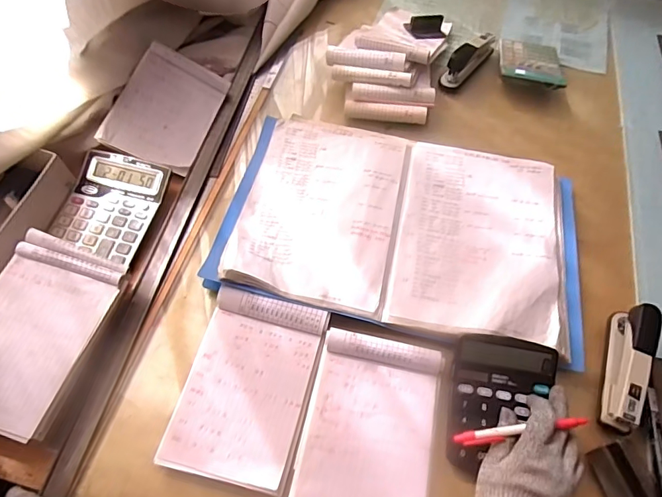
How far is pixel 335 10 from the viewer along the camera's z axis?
36.70 inches

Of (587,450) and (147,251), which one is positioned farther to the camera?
(147,251)

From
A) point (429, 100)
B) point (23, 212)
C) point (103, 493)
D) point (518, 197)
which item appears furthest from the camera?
point (429, 100)

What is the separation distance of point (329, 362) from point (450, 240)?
9.28 inches

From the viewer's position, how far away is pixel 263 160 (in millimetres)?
675

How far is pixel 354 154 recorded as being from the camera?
68.2cm

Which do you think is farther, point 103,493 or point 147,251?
point 147,251

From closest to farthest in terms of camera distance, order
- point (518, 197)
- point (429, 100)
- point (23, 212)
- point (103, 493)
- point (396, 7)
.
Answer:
point (103, 493), point (23, 212), point (518, 197), point (429, 100), point (396, 7)

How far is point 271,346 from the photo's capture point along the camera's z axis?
534mm

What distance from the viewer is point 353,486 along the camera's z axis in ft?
1.53

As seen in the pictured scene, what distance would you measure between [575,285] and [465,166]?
0.745 feet

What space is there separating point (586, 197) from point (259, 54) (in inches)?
24.52

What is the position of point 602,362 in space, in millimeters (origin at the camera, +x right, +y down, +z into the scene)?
(332, 139, 549)

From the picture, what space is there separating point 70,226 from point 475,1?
89.2cm

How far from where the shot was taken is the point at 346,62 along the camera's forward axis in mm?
751

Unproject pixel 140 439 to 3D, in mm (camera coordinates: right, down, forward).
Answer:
(-210, 210, 491)

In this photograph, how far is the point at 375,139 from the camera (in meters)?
0.70

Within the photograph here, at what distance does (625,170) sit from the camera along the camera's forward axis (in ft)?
2.36

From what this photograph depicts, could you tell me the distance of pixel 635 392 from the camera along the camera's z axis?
0.49m

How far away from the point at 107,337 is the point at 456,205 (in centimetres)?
49.3

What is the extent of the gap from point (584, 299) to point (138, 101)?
0.71 m

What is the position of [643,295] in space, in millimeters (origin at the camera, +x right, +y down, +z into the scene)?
(422, 63, 604)

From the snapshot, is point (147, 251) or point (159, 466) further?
point (147, 251)
